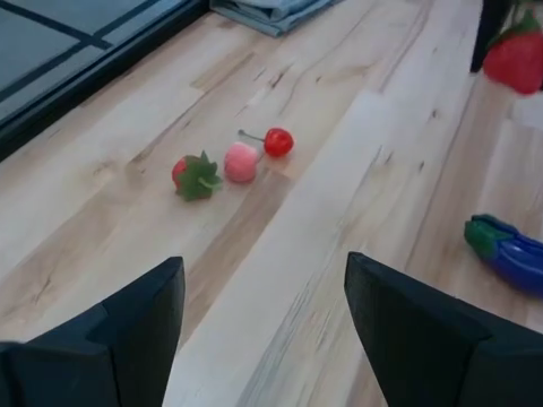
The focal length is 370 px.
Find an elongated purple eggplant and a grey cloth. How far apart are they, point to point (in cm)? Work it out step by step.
Elongated purple eggplant: pixel (540, 267), depth ≈ 22.6 cm
Grey cloth: pixel (276, 23), depth ≈ 43.0 cm
Difference across the image ≈ 29.0 cm
Depth difference = 43.0 - 22.6 = 20.4 cm
Straight-line distance = √(difference across the image² + depth difference²) = √(29.0² + 20.4²) = 35.5 cm
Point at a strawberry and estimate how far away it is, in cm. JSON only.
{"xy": [517, 58], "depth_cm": 20.0}
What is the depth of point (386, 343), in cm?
8.2
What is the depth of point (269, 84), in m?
0.380
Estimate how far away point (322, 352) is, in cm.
22.1
